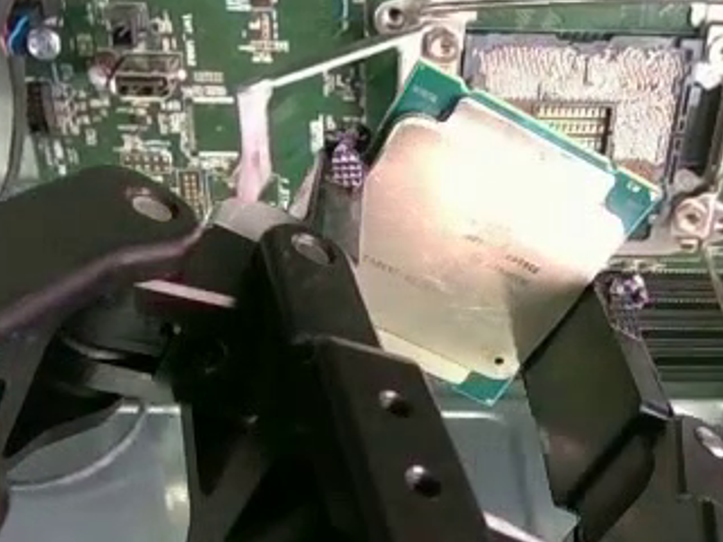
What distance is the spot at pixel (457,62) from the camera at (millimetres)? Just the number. 222
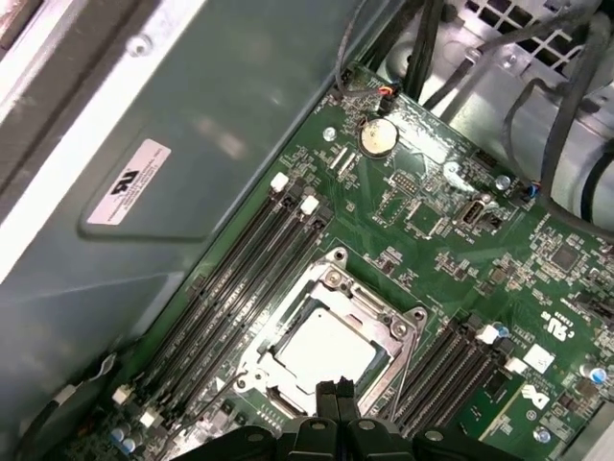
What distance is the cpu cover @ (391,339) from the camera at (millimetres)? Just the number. 207
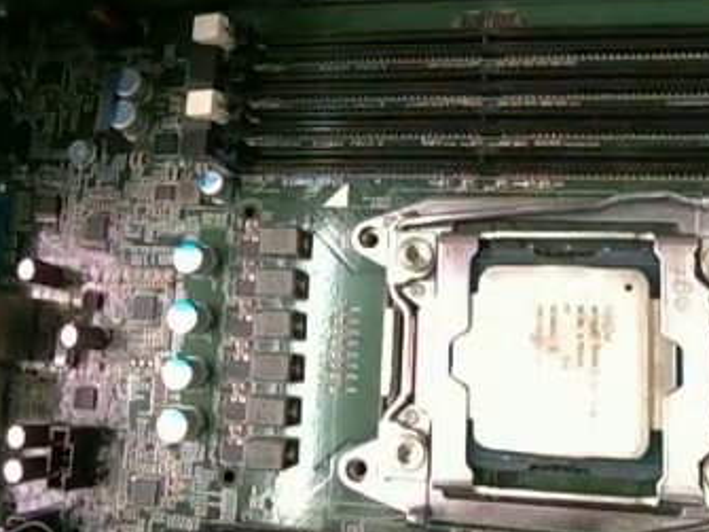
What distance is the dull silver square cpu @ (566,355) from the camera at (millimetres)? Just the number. 188
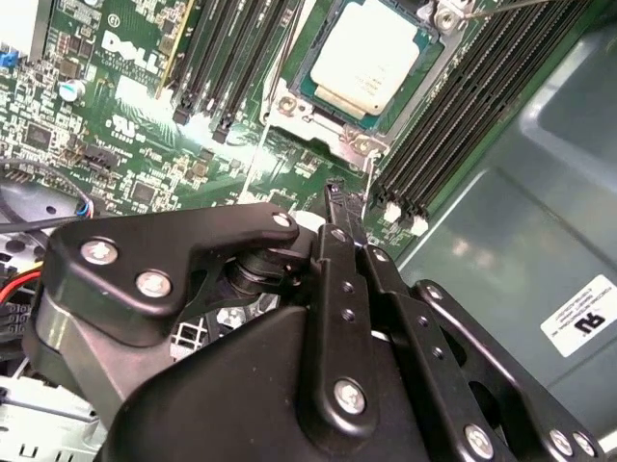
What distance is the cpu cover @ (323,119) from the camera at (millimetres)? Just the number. 198
